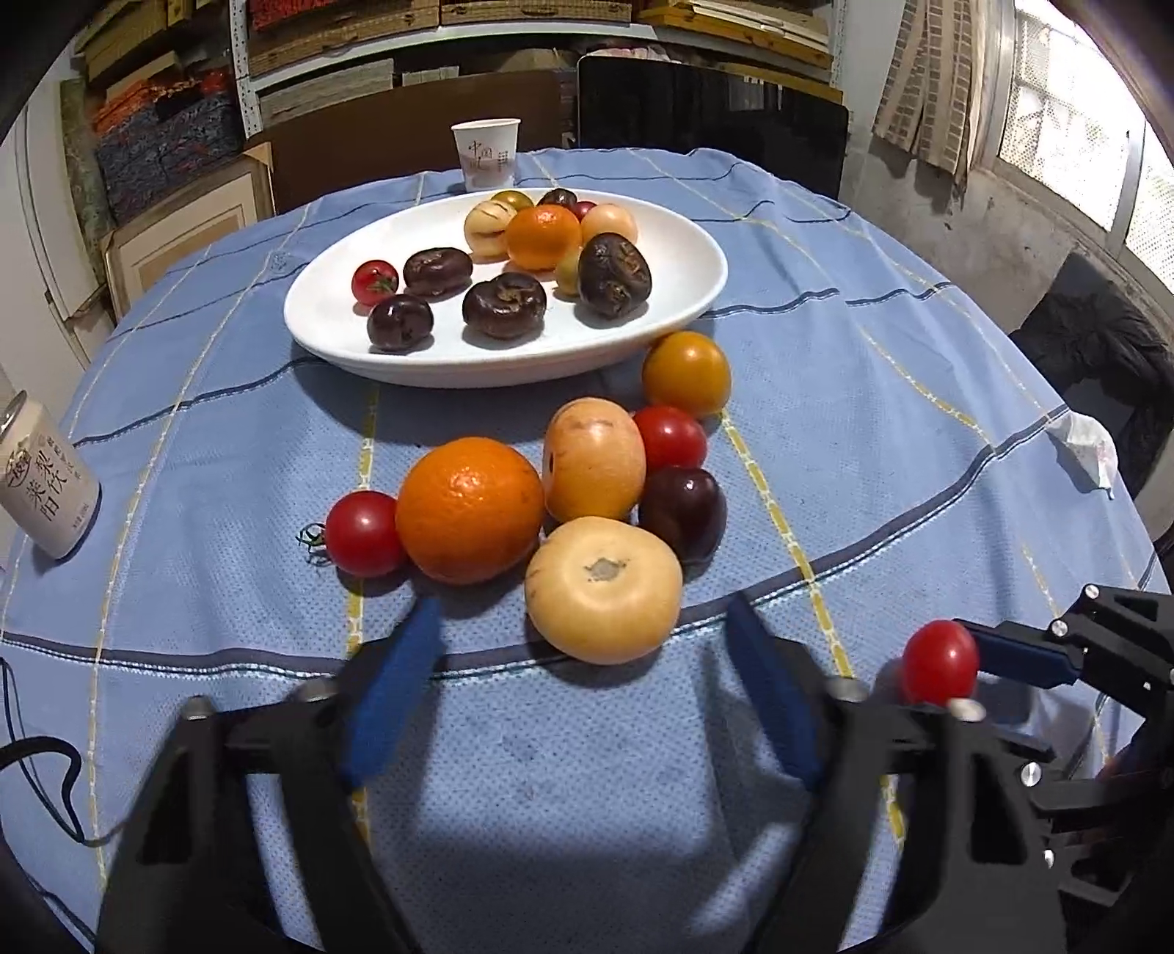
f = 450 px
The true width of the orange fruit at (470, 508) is 43 millimeters.
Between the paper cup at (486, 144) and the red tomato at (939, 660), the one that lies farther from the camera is the paper cup.
